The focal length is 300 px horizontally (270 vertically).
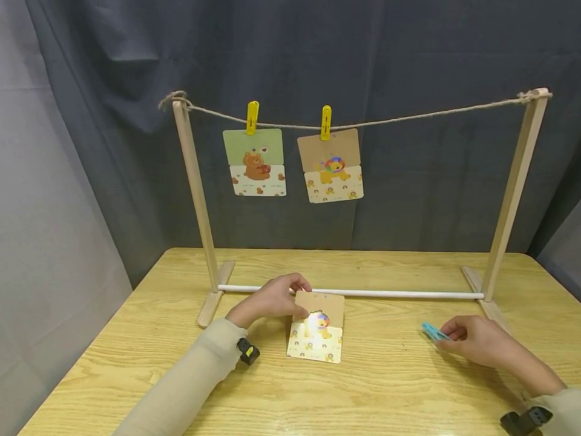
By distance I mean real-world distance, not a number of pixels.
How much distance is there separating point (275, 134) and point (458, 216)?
0.526 metres

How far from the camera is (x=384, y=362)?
518mm

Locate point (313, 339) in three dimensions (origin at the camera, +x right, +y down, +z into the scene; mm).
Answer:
(42, 250, 551)

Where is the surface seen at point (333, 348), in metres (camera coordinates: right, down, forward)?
(0.077, 0.262, 0.537)

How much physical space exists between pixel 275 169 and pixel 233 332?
29.9 centimetres

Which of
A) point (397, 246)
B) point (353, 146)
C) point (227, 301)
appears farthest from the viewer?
point (397, 246)

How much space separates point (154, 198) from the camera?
75.2 centimetres

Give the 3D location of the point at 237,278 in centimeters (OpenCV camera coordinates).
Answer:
(-13.1, 16.6, 74.2)

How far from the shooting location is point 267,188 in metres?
0.537

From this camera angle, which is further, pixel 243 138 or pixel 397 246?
pixel 397 246

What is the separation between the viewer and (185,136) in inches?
19.51

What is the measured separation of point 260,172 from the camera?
0.520 m

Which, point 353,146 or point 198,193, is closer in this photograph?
point 353,146

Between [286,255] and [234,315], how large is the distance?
35.7 cm

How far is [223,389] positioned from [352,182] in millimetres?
442

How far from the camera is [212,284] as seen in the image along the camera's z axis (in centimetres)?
67.1

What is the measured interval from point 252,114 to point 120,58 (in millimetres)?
318

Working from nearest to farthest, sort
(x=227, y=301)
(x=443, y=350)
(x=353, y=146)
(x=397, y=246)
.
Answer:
(x=353, y=146), (x=443, y=350), (x=227, y=301), (x=397, y=246)

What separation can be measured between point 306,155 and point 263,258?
0.418 metres

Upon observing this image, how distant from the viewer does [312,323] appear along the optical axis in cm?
56.5

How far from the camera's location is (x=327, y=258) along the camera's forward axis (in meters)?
0.792

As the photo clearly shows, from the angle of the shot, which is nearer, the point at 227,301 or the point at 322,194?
the point at 322,194

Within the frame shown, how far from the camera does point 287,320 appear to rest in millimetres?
595
